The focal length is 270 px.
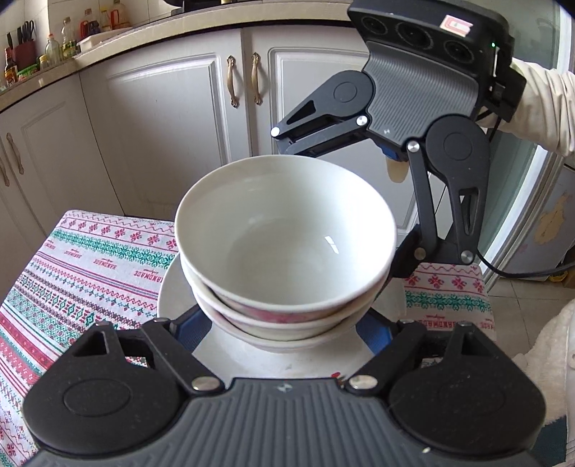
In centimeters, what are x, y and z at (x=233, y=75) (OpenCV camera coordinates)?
(-12.8, -41.3, 56.4)

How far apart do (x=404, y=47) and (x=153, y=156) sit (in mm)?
865

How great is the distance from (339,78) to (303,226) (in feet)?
0.364

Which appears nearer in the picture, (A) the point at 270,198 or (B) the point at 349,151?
(A) the point at 270,198

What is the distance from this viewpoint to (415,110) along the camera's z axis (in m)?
0.135

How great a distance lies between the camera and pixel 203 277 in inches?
3.73

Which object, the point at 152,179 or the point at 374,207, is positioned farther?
the point at 152,179

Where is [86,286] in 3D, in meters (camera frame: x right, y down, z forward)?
(-0.219, 0.049, 0.233)

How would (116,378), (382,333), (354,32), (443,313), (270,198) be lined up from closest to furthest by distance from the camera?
(116,378), (382,333), (270,198), (443,313), (354,32)

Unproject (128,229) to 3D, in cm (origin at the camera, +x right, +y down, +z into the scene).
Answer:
(-19.5, -1.6, 29.5)

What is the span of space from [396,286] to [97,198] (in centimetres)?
106.8

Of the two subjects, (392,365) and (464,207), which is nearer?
(392,365)

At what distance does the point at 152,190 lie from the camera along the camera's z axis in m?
0.903

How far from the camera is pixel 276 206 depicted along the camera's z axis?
168 millimetres

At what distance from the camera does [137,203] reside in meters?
0.975

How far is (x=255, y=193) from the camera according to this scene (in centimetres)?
16.2

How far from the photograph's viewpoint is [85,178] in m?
0.765

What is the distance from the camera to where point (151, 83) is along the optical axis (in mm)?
604

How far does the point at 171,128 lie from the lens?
2.319 ft

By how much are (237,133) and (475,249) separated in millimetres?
686

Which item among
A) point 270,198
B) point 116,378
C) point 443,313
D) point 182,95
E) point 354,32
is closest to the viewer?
point 116,378

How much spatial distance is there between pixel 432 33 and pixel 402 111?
0.056 meters

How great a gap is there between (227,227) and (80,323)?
19.9cm
